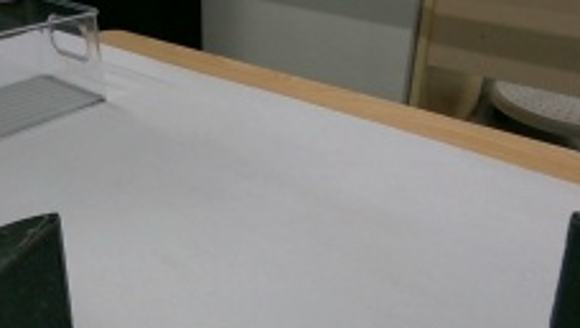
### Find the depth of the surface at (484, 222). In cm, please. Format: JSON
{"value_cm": 31.2}

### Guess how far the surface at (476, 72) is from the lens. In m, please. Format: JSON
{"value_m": 1.444}

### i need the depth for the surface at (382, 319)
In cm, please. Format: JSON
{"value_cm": 24.2}

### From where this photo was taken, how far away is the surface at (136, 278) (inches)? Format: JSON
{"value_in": 10.2}

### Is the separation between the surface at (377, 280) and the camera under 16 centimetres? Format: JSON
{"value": false}

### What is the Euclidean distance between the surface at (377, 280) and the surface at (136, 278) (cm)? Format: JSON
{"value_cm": 11.6}

